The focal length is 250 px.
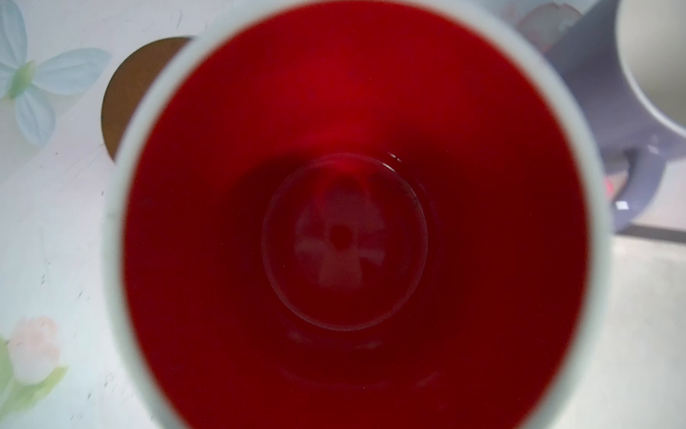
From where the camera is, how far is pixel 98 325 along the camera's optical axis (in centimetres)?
17.5

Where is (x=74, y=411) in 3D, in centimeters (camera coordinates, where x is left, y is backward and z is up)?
(19.2, -16.8, -13.1)

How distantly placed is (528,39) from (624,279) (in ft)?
0.597

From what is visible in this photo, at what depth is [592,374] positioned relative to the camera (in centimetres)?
18.0

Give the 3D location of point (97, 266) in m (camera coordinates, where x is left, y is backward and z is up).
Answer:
(0.179, -0.180, -0.035)

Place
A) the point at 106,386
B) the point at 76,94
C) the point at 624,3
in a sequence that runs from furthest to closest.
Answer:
the point at 76,94, the point at 106,386, the point at 624,3

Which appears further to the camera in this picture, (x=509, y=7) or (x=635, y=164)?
(x=509, y=7)

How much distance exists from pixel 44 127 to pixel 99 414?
7.91 inches

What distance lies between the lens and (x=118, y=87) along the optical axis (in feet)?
0.608

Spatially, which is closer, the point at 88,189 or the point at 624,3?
the point at 624,3

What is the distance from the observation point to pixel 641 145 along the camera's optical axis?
0.384 ft

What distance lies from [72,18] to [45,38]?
0.082 feet

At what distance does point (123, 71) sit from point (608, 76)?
28.3 centimetres

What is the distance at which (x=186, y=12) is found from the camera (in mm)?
204

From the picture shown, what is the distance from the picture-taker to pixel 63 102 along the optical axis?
19.3 cm

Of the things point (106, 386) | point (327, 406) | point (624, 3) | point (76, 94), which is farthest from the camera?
point (76, 94)

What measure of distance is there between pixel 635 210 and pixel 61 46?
0.382 metres

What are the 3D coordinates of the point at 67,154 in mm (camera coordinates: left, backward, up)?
(205, -189, 42)

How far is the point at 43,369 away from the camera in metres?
0.171

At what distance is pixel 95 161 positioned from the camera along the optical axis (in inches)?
7.43

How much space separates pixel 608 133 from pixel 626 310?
14.5cm

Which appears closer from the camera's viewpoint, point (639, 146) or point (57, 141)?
point (639, 146)

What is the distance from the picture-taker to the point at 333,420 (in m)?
0.066
